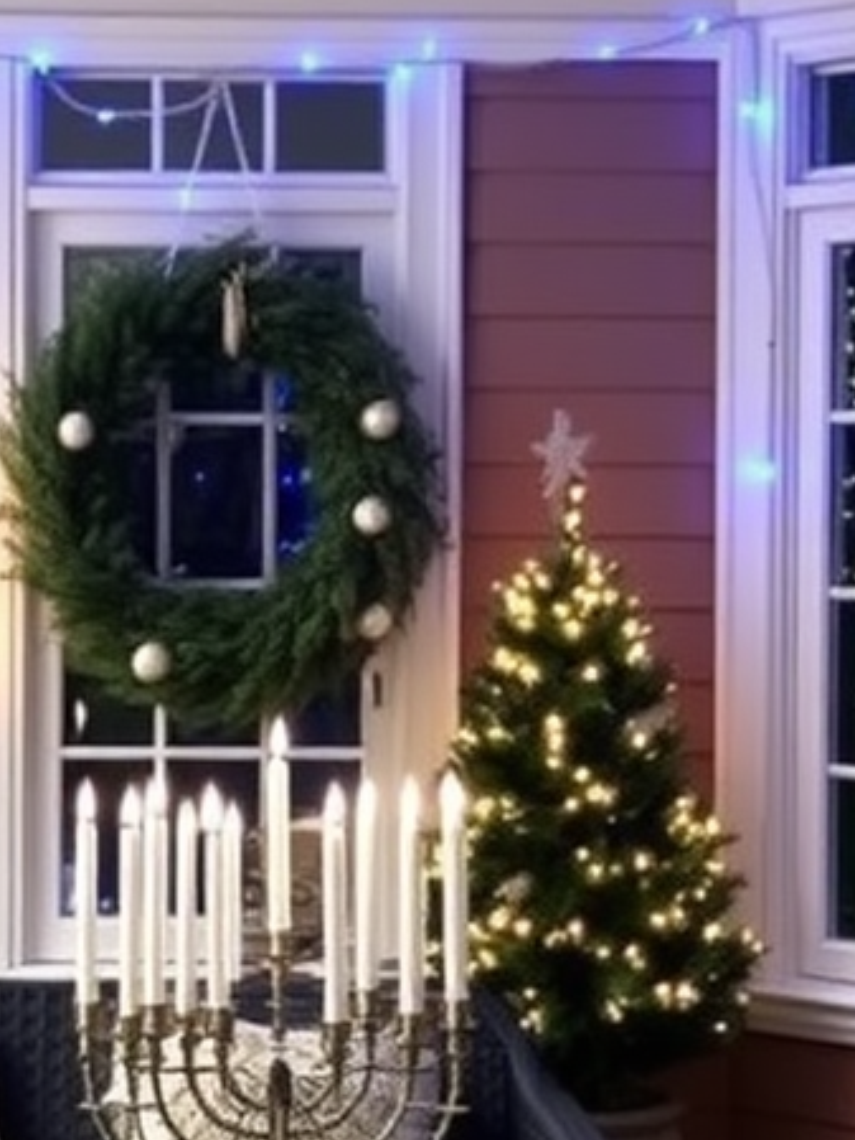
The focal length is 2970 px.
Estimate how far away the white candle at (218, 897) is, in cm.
271.3
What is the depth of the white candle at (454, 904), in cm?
269.6
